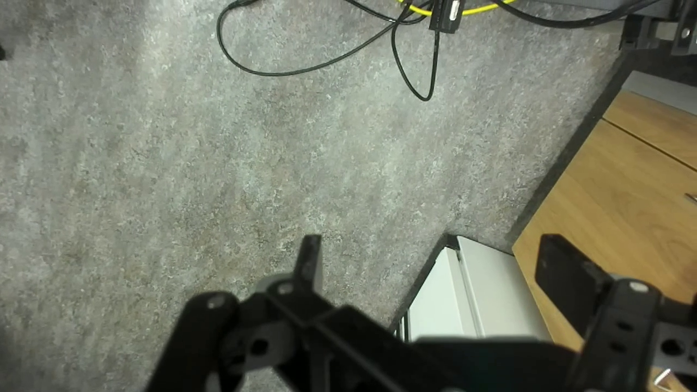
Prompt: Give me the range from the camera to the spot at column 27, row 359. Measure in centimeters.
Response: 203.0 cm

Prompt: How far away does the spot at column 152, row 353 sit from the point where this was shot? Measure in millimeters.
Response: 1925 mm

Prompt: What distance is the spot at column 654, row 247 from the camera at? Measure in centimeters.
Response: 74.9 cm

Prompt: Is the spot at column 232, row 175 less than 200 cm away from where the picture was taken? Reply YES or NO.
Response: YES

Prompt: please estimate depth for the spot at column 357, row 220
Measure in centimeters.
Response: 146.3 cm

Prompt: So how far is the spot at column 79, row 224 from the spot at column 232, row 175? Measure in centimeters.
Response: 73.1 cm

